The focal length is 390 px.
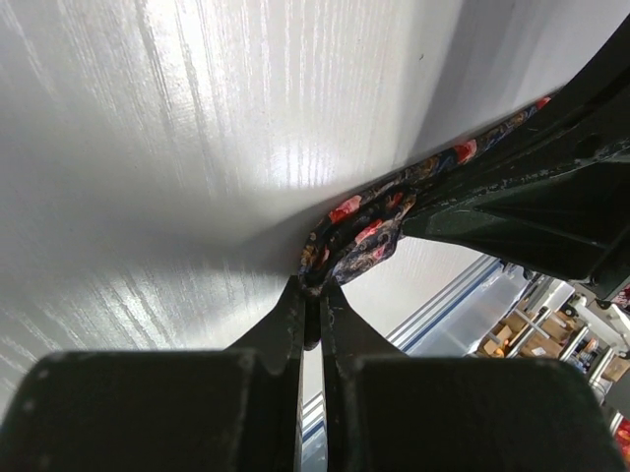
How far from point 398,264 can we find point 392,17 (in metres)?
0.149

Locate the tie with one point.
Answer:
(364, 237)

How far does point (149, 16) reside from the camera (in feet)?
0.219

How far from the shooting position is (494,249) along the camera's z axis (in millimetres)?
166

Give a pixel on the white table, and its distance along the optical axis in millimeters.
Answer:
[198,147], 89 millimeters

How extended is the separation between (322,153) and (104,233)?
0.066 meters

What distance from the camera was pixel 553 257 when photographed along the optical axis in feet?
0.514

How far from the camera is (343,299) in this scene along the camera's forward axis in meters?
0.114

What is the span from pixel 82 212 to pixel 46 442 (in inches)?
2.41

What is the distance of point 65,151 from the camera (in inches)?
2.76

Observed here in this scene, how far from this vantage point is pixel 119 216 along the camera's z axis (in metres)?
0.085

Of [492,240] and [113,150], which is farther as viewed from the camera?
[492,240]

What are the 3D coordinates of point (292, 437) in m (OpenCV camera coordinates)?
(-0.004, 0.032, 0.061)

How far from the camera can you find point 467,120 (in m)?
0.178

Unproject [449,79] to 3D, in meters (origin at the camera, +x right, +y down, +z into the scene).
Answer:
(0.051, -0.061, 0.146)

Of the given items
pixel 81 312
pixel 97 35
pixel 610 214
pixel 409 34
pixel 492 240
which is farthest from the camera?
pixel 492 240

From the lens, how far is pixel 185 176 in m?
0.091

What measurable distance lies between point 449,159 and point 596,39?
0.153 m

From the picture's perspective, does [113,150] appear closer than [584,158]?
Yes
